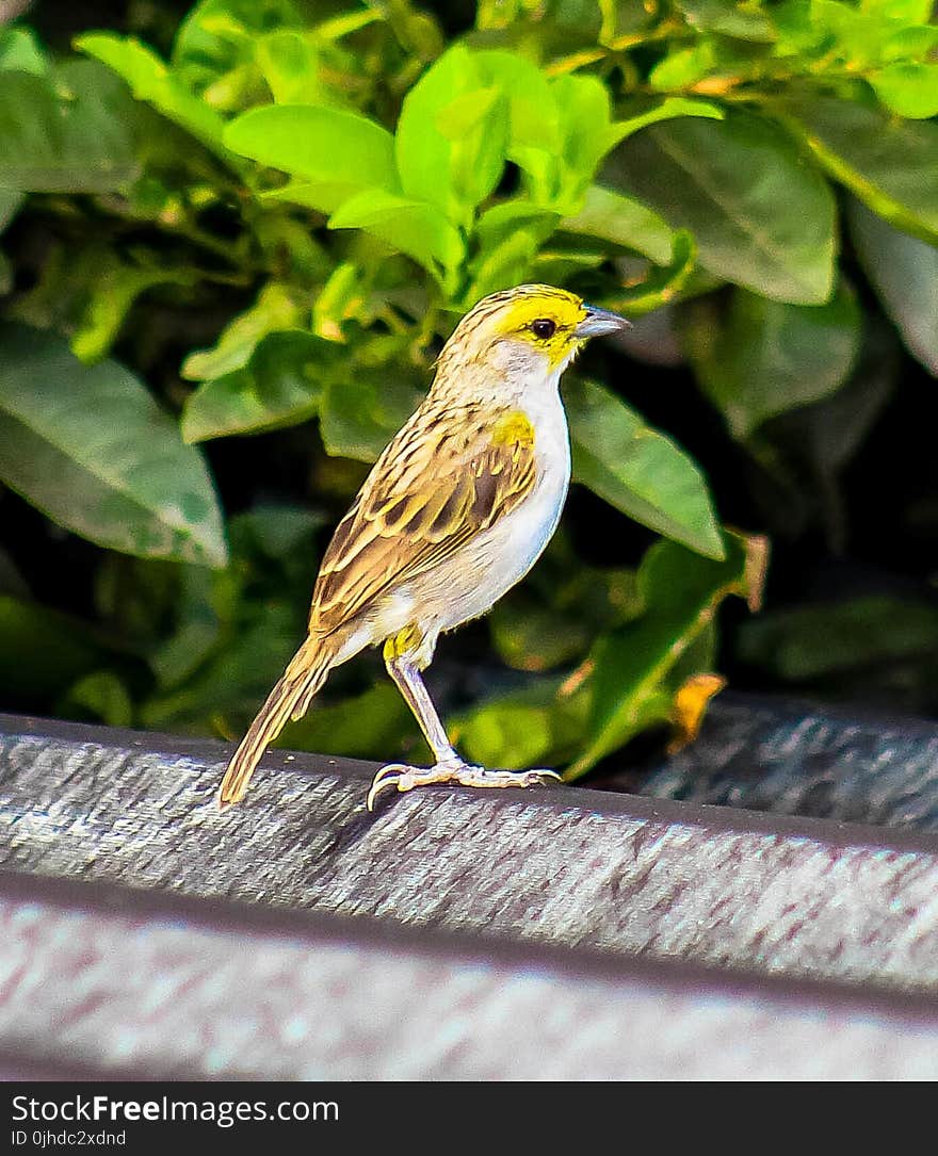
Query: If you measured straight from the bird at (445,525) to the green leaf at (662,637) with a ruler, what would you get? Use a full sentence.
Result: Taking depth into account, the bird at (445,525) and the green leaf at (662,637) are 0.09 meters apart.
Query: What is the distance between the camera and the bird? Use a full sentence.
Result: The camera sees the bird at a depth of 0.41 meters.
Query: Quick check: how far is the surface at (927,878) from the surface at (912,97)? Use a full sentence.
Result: The distance of the surface at (927,878) from the surface at (912,97) is about 0.16 meters.
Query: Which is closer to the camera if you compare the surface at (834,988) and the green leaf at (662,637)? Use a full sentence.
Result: Between the green leaf at (662,637) and the surface at (834,988), the nearer to the camera turns out to be the surface at (834,988).
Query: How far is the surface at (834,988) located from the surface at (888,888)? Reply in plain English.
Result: Straight-line distance, the surface at (834,988) to the surface at (888,888): 0.02 meters.
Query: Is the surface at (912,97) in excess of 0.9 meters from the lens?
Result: no
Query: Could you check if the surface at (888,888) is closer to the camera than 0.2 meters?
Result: no
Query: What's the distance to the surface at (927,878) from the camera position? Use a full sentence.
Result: The surface at (927,878) appears at a camera distance of 0.37 meters.
